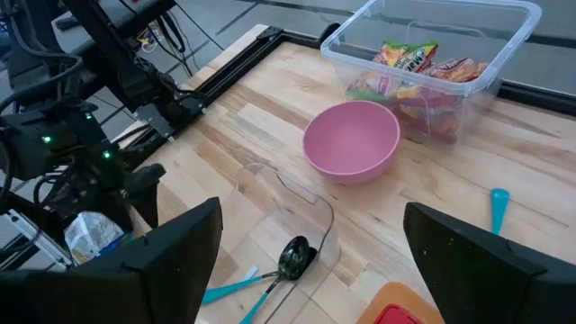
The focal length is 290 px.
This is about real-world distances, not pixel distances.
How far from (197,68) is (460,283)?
119.15 inches

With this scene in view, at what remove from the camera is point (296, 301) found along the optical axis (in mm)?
403

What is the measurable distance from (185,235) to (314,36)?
2.583ft

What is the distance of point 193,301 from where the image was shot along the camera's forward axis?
0.08 meters

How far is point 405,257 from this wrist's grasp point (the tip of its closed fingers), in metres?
0.34

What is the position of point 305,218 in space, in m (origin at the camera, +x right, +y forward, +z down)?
(0.028, 0.478, 0.090)

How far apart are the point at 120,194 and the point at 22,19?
0.28 metres

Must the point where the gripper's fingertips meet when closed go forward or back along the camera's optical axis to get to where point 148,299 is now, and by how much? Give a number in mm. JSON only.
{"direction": "back", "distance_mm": 48}

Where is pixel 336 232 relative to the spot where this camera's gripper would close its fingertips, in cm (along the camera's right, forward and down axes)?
(6.2, 33.7, 8.7)

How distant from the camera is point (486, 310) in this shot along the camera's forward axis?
0.227 feet

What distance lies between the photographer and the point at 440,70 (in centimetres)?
42.8

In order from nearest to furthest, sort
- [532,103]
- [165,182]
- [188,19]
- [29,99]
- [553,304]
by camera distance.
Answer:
[553,304] < [29,99] < [532,103] < [165,182] < [188,19]

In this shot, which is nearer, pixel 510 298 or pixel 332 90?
pixel 510 298

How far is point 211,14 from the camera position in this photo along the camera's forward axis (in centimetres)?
350.1

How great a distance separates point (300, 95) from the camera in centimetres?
67.1

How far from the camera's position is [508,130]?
0.46 m

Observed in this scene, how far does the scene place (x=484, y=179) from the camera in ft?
1.38

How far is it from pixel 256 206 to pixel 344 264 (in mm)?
187

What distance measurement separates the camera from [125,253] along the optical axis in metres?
0.07

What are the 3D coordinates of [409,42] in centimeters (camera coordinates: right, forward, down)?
(22.8, 54.9, -22.6)

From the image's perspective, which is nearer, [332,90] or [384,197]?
[384,197]

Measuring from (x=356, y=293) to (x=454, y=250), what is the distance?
0.34 metres

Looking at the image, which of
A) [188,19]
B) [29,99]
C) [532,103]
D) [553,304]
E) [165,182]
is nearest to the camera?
[553,304]

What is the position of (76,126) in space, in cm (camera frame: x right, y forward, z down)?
(-29.3, 40.4, -5.1)

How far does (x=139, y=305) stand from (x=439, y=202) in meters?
0.44

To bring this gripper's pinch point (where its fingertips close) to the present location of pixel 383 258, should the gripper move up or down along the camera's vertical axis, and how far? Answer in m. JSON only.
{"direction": "down", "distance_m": 0.113}

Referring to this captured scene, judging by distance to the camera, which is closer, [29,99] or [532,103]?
[29,99]
